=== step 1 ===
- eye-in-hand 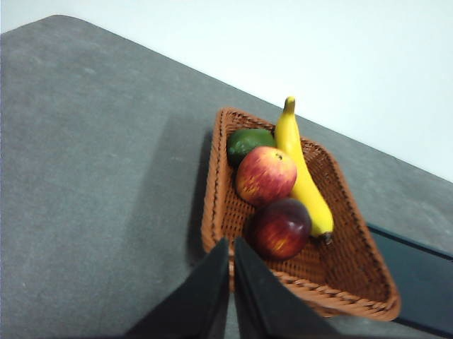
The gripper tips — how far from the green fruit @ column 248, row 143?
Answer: 304 mm
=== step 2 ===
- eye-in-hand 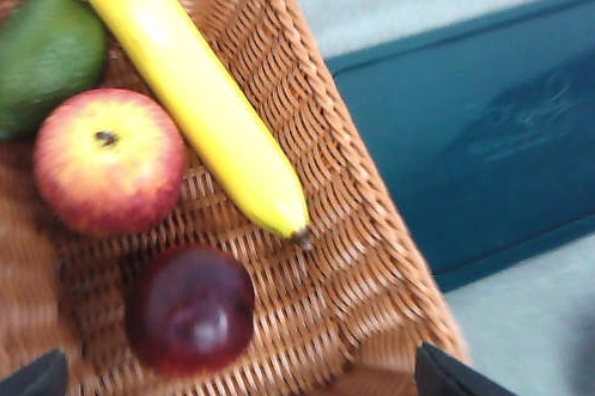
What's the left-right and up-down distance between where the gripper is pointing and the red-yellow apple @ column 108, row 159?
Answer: 61 mm to the left / 17 mm up
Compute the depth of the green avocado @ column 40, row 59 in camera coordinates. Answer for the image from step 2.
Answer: 267 mm
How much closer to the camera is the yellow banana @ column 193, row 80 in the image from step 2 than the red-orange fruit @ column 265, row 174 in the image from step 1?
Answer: 80 mm
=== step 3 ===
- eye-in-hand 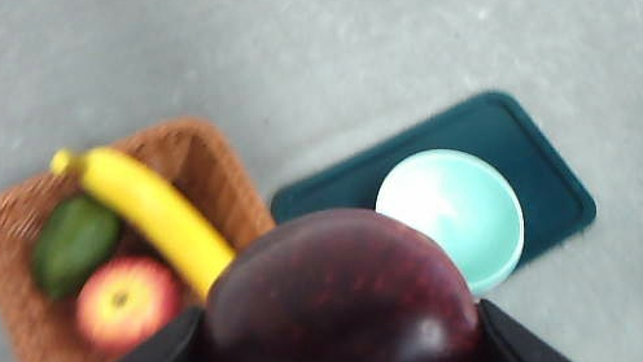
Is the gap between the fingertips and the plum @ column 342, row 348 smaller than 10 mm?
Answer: no
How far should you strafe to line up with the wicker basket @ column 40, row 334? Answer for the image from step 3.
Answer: 215 mm to the left
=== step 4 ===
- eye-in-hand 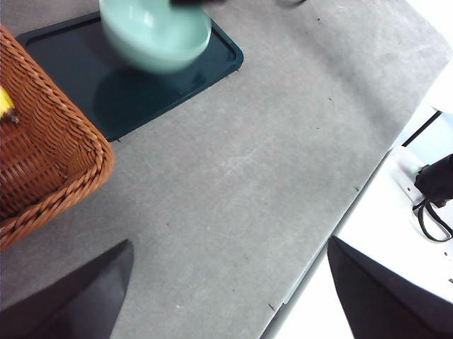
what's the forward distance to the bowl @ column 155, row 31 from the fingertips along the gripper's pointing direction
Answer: 349 mm
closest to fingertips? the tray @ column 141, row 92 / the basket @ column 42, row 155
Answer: the basket
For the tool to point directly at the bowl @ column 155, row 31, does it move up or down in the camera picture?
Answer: up
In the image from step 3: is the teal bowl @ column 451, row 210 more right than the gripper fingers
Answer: yes
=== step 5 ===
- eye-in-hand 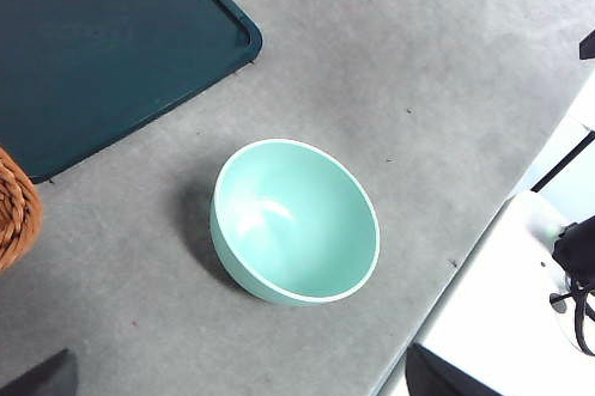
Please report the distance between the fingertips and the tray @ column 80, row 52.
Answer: 358 mm
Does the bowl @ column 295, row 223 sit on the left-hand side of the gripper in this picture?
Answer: no
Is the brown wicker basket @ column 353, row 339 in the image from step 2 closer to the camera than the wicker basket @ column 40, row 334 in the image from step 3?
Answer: yes
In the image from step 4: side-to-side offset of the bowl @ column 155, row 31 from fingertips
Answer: 100 mm to the left
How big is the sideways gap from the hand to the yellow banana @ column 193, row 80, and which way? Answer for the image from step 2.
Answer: 27 mm to the left
